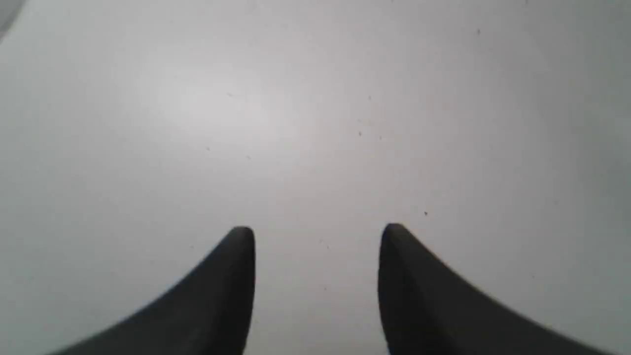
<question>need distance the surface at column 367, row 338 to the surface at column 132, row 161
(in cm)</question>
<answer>15.7 centimeters</answer>
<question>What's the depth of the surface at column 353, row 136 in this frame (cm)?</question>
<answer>24.6 centimeters</answer>
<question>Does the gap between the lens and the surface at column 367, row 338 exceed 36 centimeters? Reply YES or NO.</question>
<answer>NO</answer>
